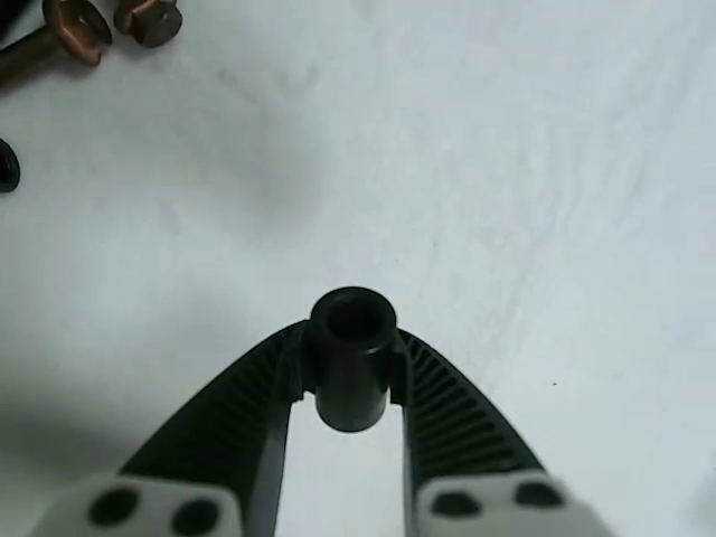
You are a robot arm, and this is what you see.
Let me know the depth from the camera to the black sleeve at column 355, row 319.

12.4cm.

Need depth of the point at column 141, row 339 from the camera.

18.5cm.

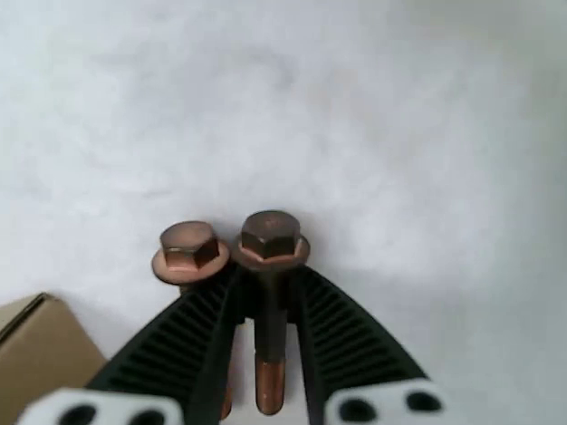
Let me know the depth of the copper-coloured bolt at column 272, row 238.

10.9cm.

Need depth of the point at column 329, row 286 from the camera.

11.4cm.

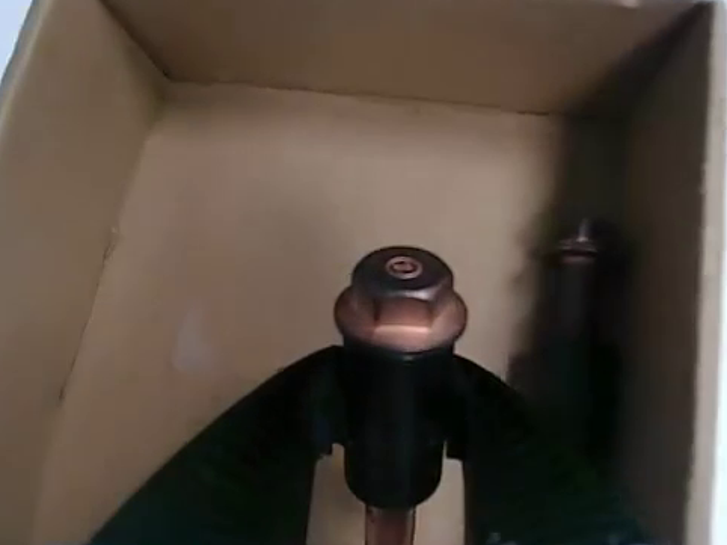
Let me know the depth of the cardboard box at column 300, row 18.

17.9cm.

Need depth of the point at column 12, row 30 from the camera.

23.9cm.

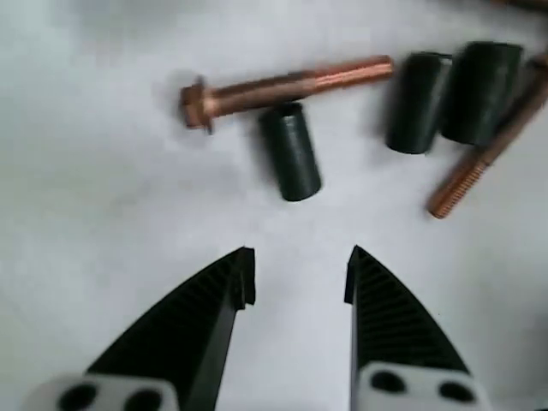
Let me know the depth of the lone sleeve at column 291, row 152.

14.3cm.

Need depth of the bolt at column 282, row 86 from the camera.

13.4cm.

